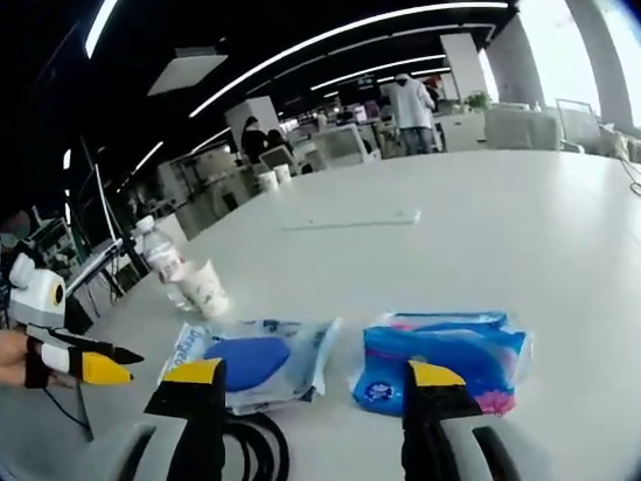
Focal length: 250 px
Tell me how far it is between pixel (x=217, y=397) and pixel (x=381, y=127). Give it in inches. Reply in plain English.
I get 144.3 in.
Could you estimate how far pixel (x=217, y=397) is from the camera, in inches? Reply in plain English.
It's about 2.7 in away.
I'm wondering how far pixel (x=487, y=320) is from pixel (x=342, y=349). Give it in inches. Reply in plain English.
About 5.6 in apart.
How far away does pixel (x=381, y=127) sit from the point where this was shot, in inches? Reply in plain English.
I'd say 126.0 in.
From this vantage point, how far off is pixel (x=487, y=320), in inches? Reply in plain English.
Its depth is about 6.9 in.
